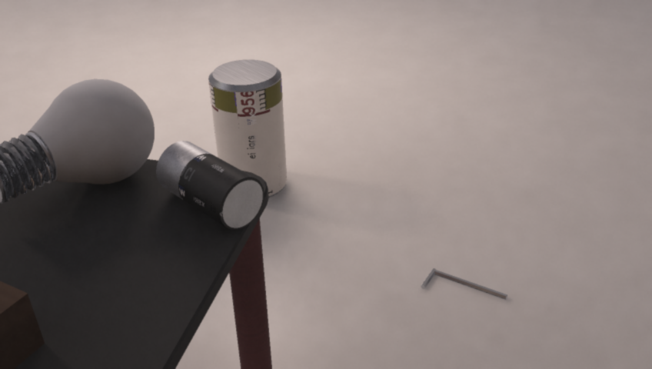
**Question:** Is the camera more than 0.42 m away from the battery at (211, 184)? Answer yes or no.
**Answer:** no

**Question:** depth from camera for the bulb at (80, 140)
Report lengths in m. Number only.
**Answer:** 0.30

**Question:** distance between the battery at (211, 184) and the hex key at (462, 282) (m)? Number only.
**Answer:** 0.30

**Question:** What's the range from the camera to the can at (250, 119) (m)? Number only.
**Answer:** 0.59

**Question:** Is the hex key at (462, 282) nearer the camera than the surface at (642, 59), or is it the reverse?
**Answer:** hex key at (462, 282)

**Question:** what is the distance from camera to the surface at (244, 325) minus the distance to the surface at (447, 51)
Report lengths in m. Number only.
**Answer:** -0.59

